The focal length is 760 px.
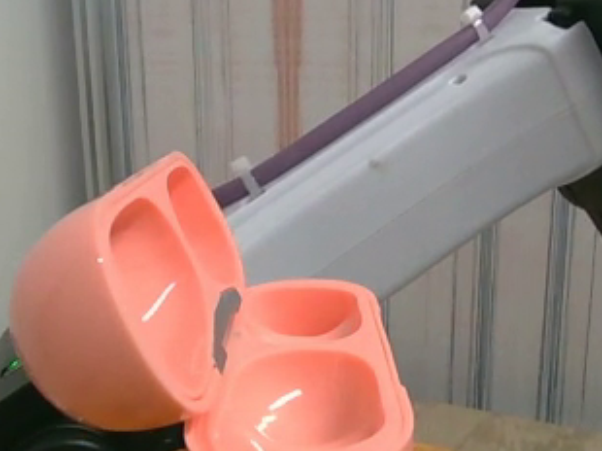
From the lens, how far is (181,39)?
0.893 m

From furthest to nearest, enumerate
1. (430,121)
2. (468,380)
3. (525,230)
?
(468,380) → (525,230) → (430,121)

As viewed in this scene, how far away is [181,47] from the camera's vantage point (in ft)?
2.935

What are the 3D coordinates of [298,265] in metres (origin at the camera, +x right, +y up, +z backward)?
(-0.001, -0.013, -0.248)

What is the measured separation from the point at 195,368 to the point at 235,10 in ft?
2.708

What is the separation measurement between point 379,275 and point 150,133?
727mm

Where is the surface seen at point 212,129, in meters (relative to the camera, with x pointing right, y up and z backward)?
(-0.105, 0.114, -0.903)

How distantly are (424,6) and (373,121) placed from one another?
1.800ft

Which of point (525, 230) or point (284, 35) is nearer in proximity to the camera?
point (525, 230)

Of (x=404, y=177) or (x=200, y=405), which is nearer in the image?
(x=200, y=405)

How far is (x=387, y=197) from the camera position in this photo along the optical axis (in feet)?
0.820

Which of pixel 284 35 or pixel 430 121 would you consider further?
pixel 284 35

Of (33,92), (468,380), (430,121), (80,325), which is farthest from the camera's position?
(33,92)

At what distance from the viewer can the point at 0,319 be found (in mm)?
928

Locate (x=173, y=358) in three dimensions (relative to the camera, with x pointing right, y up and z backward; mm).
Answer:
(-12, -13, -74)

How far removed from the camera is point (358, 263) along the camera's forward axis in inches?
9.97

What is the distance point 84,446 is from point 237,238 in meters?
0.078

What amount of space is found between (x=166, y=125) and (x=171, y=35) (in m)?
0.107

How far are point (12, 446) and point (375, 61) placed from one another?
64.7 cm

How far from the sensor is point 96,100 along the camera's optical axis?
36.89 inches

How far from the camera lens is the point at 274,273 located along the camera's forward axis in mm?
247

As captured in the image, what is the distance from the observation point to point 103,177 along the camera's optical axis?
0.965m

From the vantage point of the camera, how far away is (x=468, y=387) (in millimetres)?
842
